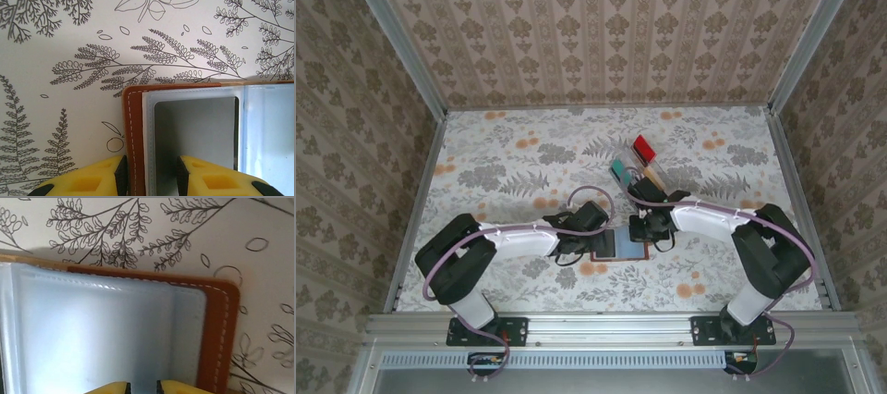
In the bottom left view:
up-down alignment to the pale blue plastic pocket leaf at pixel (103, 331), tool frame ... up 1.7 centimeters
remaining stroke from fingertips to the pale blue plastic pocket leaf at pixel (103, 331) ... 1.2 centimeters
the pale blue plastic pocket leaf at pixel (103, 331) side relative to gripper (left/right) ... left
